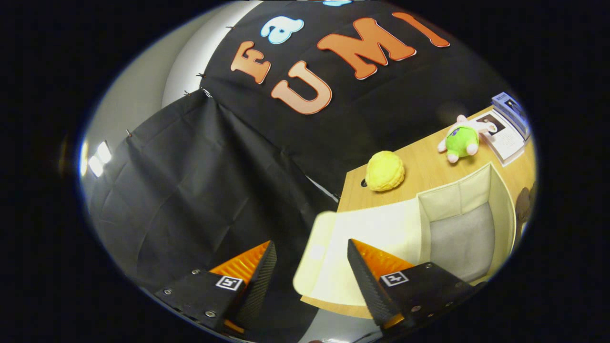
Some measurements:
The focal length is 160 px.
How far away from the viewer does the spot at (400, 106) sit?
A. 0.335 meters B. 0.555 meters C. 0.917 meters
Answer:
B
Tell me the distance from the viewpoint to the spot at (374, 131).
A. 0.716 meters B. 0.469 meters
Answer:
A
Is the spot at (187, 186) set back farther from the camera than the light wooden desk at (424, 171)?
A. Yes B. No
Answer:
A
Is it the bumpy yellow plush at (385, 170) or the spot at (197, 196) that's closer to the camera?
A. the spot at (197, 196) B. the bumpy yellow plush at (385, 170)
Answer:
B
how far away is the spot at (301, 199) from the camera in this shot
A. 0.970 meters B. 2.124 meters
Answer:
A
